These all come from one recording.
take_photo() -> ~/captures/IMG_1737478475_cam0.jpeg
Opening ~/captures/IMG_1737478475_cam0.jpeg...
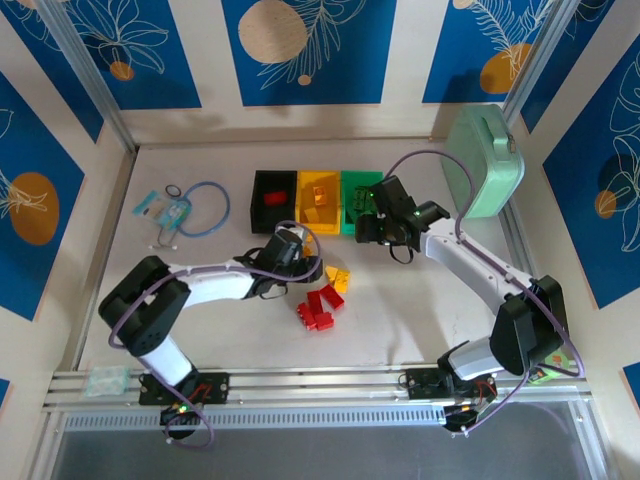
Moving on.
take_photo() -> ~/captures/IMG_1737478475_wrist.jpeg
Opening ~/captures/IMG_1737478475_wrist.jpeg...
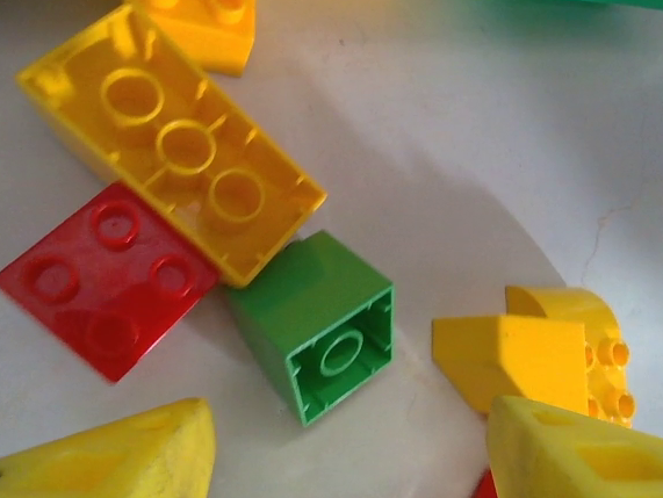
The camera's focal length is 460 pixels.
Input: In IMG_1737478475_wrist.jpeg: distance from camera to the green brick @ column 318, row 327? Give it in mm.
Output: 102 mm
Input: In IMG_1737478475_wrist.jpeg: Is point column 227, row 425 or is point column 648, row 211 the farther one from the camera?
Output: Point column 648, row 211
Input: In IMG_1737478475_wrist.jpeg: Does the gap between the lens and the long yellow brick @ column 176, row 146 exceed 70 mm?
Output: Yes
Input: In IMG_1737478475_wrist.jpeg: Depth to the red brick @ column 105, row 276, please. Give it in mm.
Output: 95 mm
